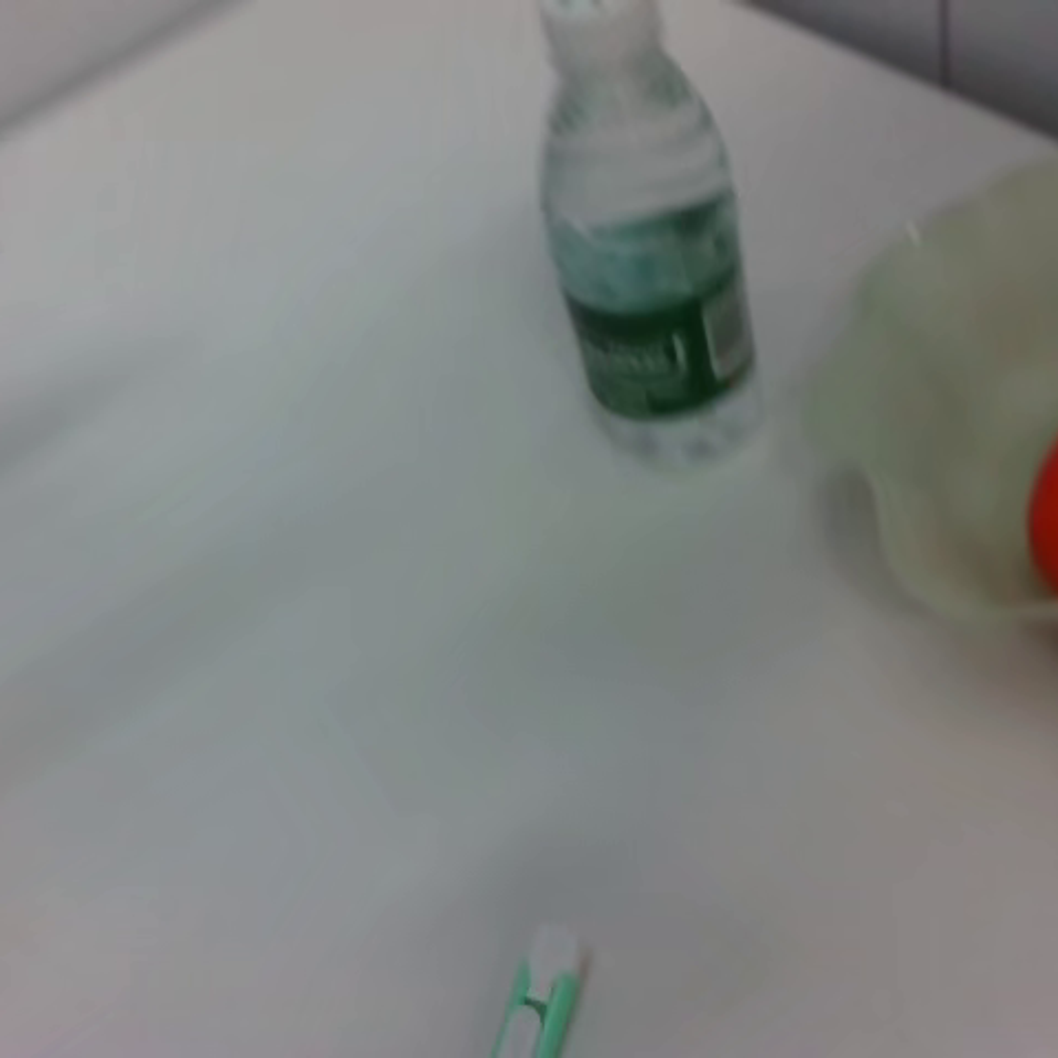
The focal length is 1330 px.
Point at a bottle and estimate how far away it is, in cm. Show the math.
Pixel: (646, 265)
Edges: (547, 242), (737, 219)
Apparent size = sqrt((737 - 547)^2 + (242 - 219)^2) = 191 px
Actual size: about 5.7 cm
Depth = focal length * actual size / apparent size = 1330 * 5.7 / 191 = 39.7 cm
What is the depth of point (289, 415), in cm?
54.1
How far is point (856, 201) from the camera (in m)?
0.517
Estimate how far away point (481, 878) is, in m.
0.396
